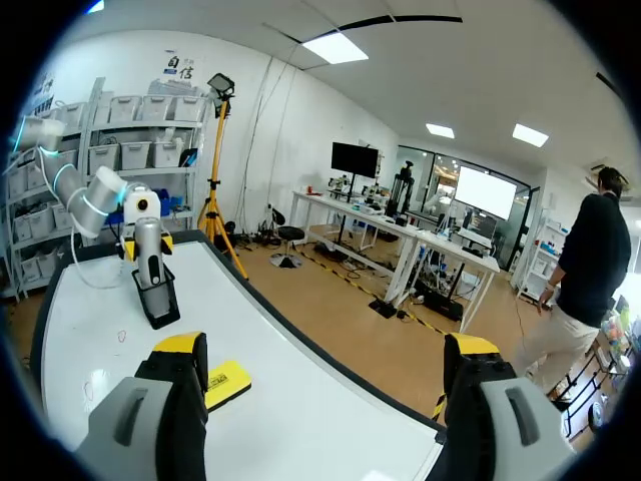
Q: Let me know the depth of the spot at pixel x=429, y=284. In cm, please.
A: roughly 240.6 cm
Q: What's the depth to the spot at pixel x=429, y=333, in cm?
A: roughly 158.4 cm
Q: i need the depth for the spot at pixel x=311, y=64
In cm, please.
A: roughly 225.6 cm
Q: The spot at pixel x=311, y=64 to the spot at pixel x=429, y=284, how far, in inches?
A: roughly 137.4 in
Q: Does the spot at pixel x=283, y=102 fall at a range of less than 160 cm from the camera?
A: no
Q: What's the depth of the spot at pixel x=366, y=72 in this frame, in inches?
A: roughly 89.8 in
